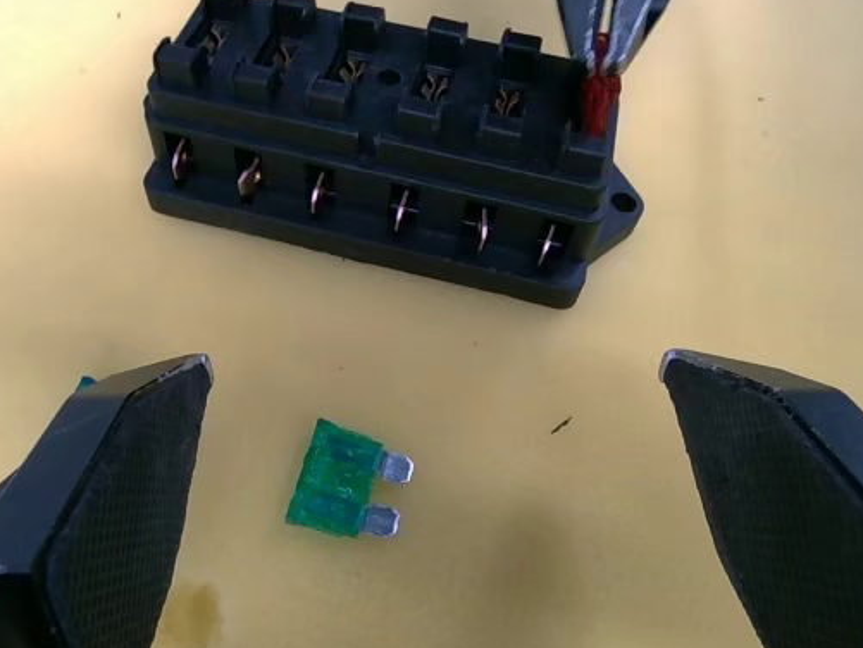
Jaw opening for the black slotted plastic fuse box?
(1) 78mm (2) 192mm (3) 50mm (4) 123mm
(3) 50mm

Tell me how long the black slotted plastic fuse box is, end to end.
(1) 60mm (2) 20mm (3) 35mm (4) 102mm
(4) 102mm

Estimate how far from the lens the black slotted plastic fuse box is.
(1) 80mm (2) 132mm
(2) 132mm

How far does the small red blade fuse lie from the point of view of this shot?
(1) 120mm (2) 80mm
(1) 120mm

